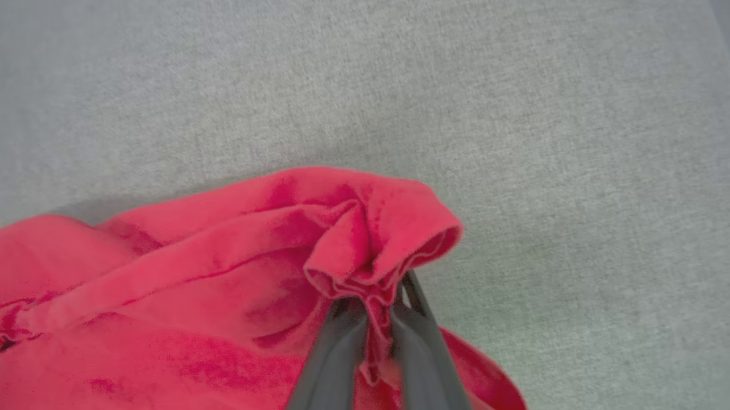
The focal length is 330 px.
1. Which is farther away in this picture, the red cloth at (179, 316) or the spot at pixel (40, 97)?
The farther one is the spot at pixel (40, 97).
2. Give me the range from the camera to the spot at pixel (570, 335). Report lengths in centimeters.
About 15.5 cm from the camera.
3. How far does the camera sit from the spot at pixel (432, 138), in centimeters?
18.3 cm, roughly.
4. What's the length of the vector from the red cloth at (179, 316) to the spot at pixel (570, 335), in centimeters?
Straight line: 19.4 cm.
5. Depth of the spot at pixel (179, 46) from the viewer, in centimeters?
Depth: 22.4 cm.
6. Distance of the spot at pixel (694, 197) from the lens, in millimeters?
Approximately 156 mm.
